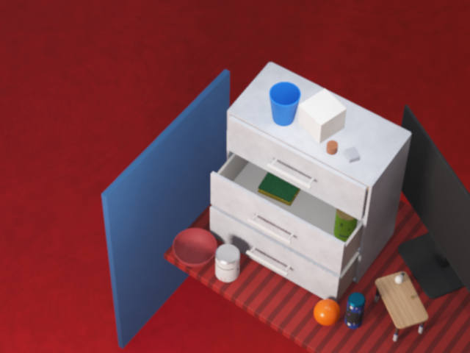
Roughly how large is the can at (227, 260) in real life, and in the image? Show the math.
True span ≈ 12.2 cm
Endpoints: (227, 244), (227, 282)
Span in pixels = 282 - 244 = 38 px
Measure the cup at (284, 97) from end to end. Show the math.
True span ≈ 12.7 cm
Endpoints: (284, 81), (284, 126)
Span in pixels = 126 - 81 = 45 px
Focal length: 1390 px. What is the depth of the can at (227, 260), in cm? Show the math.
Depth = focal length × true span / span in pixels = 1390 × 12.2 / 38 = 446.3 cm
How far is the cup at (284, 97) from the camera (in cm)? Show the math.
Depth = focal length × true span / span in pixels = 1390 × 12.7 / 45 = 392.3 cm
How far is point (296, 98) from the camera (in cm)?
397.8
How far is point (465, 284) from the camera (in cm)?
416.7
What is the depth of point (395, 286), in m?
4.172
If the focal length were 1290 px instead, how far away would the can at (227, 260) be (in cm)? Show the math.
Depth = focal length × true span / span in pixels = 1290 × 12.2 / 38 = 414.2 cm
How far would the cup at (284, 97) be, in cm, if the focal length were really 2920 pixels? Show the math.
Depth = focal length × true span / span in pixels = 2920 × 12.7 / 45 = 824.1 cm
